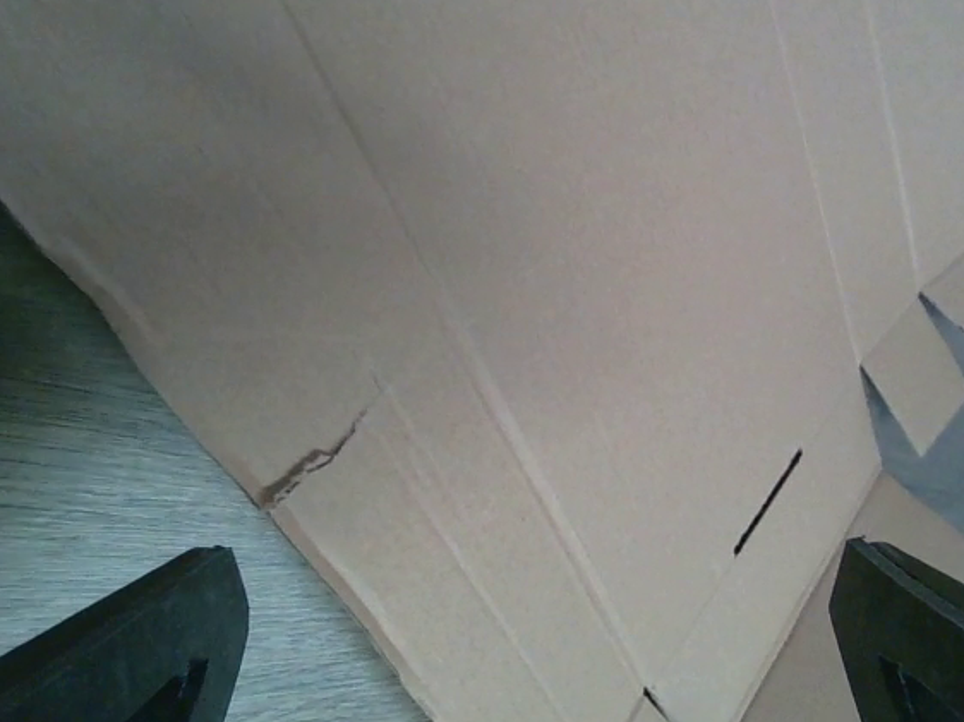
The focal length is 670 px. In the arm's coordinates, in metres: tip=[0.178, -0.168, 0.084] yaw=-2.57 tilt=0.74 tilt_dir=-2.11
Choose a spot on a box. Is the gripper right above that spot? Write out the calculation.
Box: at (512, 239)
Spot straight below the gripper: (328, 457)
Gap right in the picture ≈ 0.054 m
Gap up in the picture ≈ 0.050 m
Picture right, in the arm's axes = (cos(yaw), sin(yaw)) = (cos(-2.57), sin(-2.57)) = (-0.841, -0.541)
Picture up, in the arm's axes = (-sin(yaw), cos(yaw)) = (0.541, -0.841)
Move = gap right × picture right + gap up × picture up = 0.054 × (-0.841, -0.541) + 0.050 × (0.541, -0.841) = (-0.018, -0.071) m
Goal = tip + move = (0.178, -0.168) + (-0.018, -0.071) = (0.160, -0.239) m
Distance to move = √((-0.018)² + (-0.071)²) = 0.073 m
Lined up (within 0.02 m)? 0.073 ≥ 0.02, so no
